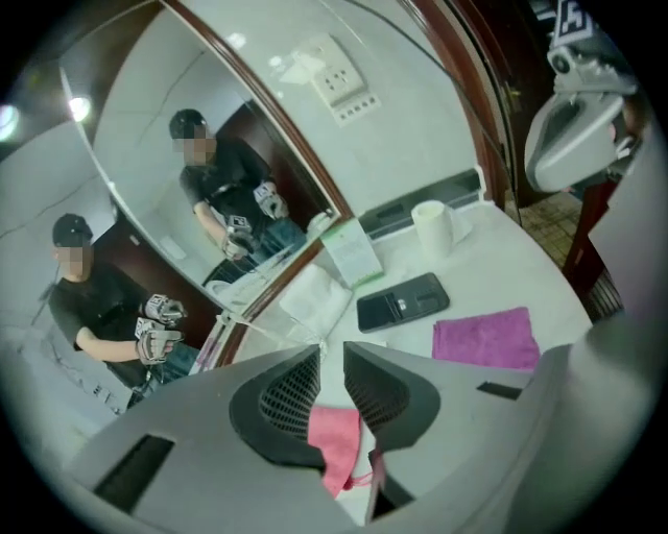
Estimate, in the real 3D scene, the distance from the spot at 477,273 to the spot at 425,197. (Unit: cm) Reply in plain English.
distance from the spot at 477,273 to the spot at 425,197 is roughly 22.2 cm
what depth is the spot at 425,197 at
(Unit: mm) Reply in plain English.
The estimated depth of the spot at 425,197 from the camera is 344 mm.
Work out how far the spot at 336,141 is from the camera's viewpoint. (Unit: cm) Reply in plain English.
The spot at 336,141 lies at roughly 30.2 cm from the camera.
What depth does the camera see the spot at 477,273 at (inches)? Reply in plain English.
The distance from the camera to the spot at 477,273 is 8.7 in.
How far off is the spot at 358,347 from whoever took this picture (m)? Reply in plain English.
The spot at 358,347 is at a depth of 0.097 m.
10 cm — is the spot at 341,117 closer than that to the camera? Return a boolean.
False
